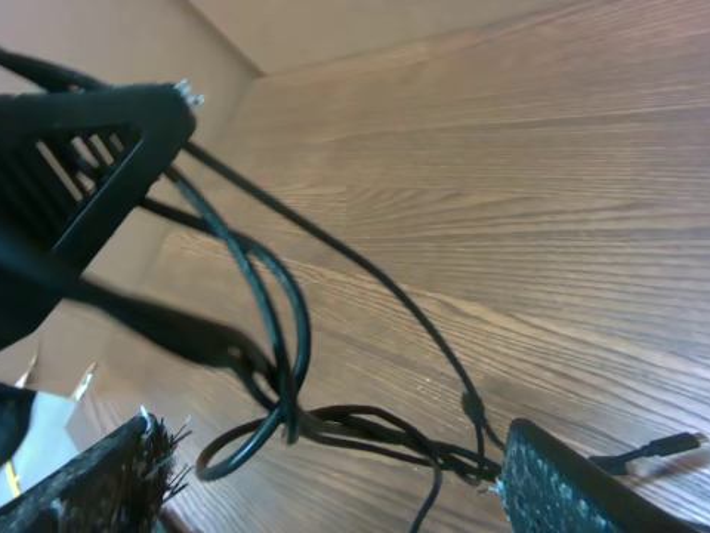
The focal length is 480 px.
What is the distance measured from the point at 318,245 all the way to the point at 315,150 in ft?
0.63

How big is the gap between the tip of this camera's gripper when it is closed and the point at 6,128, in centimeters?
11.2

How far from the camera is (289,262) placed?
673 mm

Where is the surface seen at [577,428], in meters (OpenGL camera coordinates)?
(0.167, -0.122, -0.364)

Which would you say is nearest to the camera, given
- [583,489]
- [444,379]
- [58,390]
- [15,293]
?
[583,489]

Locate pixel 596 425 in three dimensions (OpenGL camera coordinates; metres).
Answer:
(0.178, -0.117, -0.358)

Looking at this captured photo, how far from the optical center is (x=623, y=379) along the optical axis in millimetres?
360

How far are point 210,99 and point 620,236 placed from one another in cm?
86.3

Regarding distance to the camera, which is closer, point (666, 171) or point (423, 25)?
point (666, 171)

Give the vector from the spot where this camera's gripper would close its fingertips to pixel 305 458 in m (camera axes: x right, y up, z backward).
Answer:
(-0.050, -0.169, -0.414)

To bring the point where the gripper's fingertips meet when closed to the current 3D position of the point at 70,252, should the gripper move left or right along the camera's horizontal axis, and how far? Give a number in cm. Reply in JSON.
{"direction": "left", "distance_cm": 7.5}

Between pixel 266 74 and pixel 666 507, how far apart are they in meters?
0.97

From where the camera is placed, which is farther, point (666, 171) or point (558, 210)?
point (558, 210)

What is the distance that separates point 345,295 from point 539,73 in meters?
0.34

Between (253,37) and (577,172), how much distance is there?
0.70 m

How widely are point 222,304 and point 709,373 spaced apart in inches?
23.61

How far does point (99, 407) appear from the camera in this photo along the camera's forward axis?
2.718 ft

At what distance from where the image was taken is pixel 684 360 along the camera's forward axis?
1.123 ft

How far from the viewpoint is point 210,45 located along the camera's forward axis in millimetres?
988

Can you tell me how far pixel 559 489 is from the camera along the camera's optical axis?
2.85 inches

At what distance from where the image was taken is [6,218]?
127 millimetres

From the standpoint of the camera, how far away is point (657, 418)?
33.7cm

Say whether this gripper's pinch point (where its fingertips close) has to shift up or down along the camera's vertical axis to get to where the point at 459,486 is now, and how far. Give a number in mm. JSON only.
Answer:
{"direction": "down", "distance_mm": 147}

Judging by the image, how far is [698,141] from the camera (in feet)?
1.32

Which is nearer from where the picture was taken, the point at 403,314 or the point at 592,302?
the point at 592,302

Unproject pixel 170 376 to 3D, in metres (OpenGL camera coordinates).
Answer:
(-0.285, -0.170, -0.734)

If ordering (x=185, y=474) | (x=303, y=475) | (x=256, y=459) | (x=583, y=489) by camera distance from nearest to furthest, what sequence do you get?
(x=583, y=489)
(x=303, y=475)
(x=256, y=459)
(x=185, y=474)
